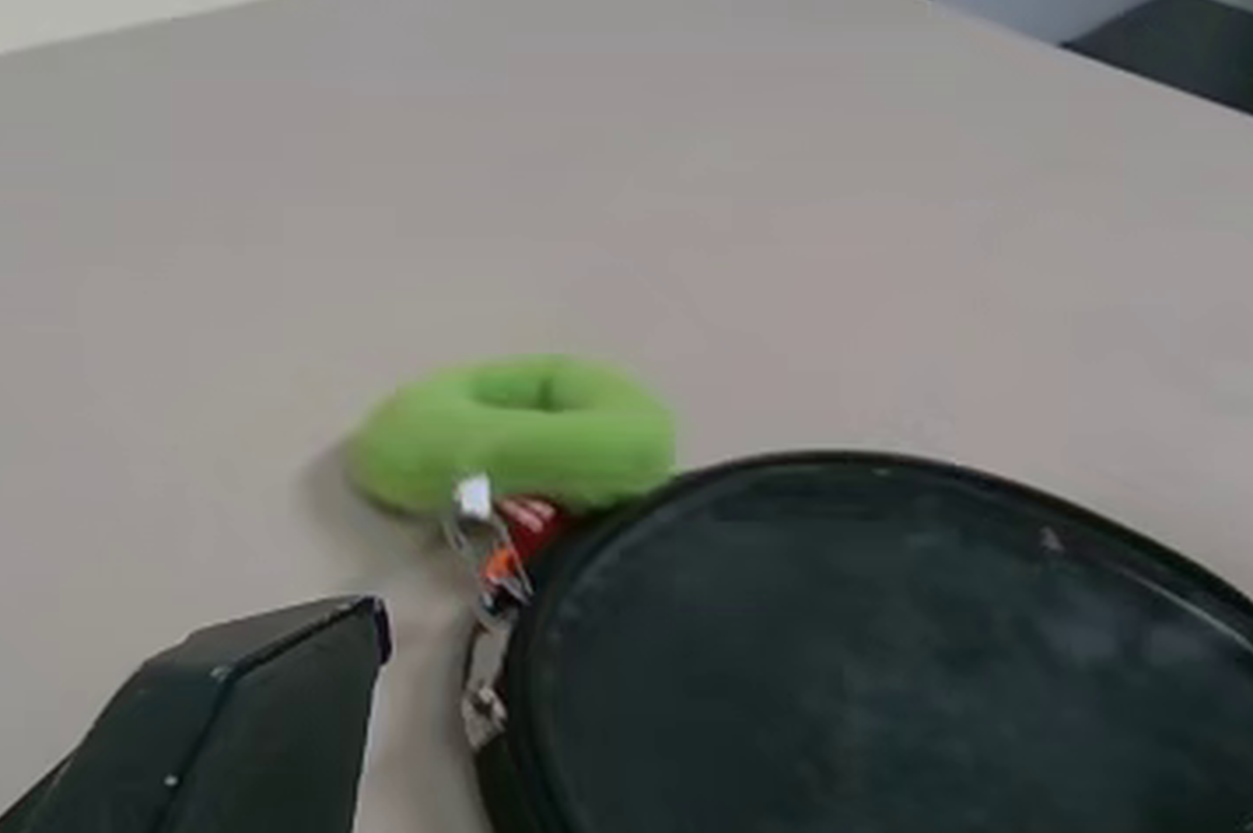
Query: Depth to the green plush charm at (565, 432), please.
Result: ~296 millimeters
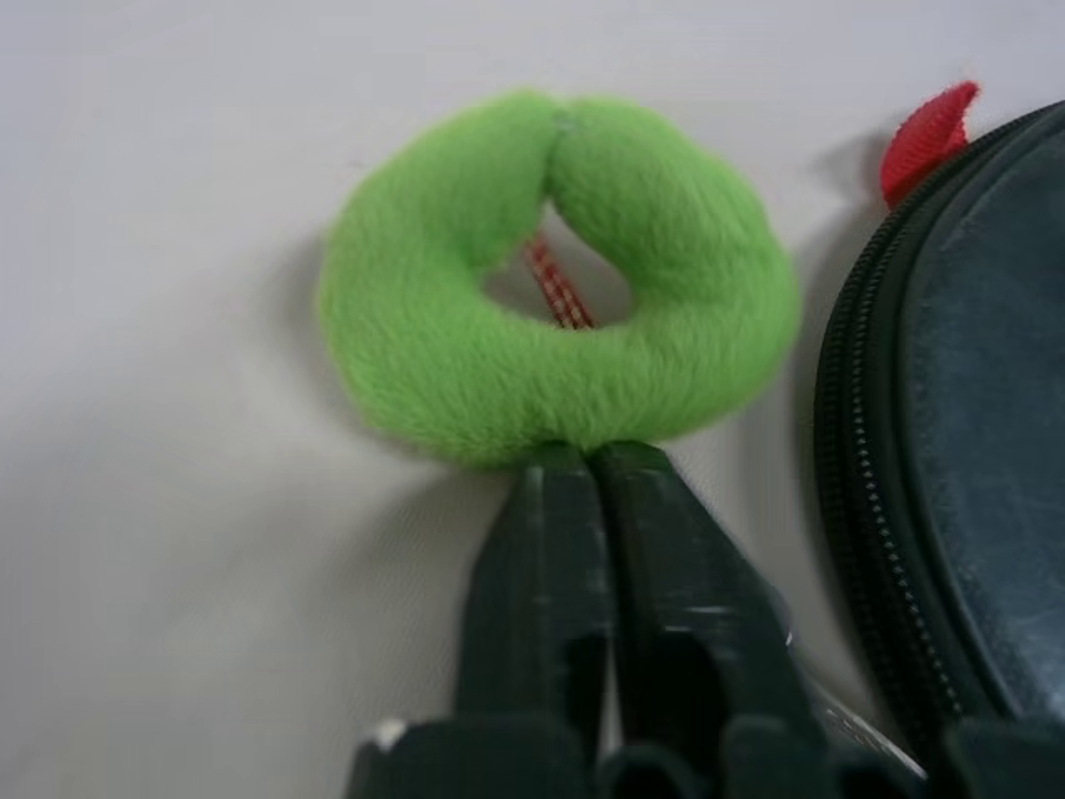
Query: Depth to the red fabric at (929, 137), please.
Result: ~143 millimeters
